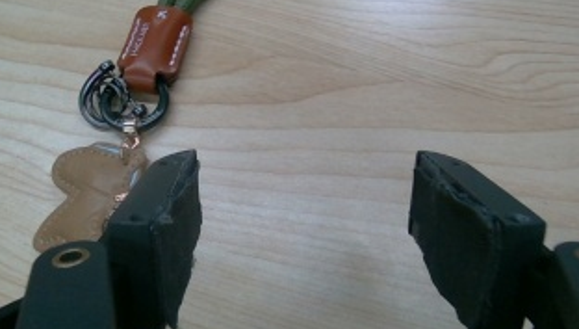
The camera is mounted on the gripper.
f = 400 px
### what depth is the spot at pixel (90, 264) at
(in cm) Just the number.
6.3

### what depth is the spot at pixel (347, 183) at
(in cm) Just the number.
15.1

### what depth is the spot at pixel (394, 108) at
(in cm) Just the number.
16.5

### what depth is the spot at pixel (95, 183) at
(in cm) Just the number.
14.4

